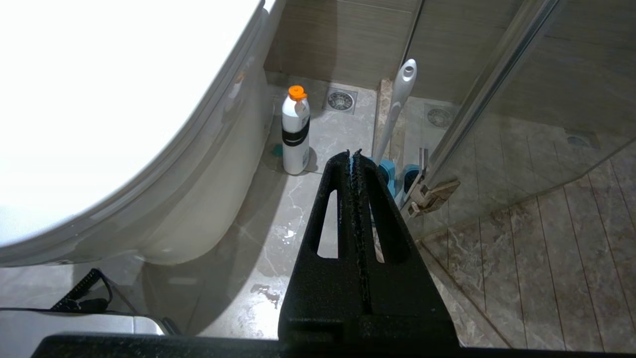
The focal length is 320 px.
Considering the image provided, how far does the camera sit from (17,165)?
31.2cm

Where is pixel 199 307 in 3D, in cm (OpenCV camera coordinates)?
(-24.0, 25.3, 63.8)

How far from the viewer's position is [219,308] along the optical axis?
2.088ft

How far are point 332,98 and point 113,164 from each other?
0.71 m

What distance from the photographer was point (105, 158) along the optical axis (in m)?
0.32

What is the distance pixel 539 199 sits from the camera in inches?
28.78

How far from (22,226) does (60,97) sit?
6.01 inches

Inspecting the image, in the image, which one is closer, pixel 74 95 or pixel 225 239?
pixel 74 95

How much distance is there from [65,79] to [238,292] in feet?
1.53

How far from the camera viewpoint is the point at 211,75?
384 mm

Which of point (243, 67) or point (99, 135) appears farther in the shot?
point (243, 67)

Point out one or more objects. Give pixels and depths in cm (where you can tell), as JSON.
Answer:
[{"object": "orange cap", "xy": [297, 93], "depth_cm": 58.9}, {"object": "holder", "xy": [384, 171]}]

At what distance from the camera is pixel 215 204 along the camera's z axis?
640 millimetres

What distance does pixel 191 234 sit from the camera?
63.5 centimetres

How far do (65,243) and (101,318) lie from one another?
0.20 metres

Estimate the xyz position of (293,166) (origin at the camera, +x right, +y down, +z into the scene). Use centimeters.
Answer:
(-6.2, -3.3, 75.4)

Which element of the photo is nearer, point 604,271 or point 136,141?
point 136,141

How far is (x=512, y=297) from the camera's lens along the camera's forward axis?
640 millimetres
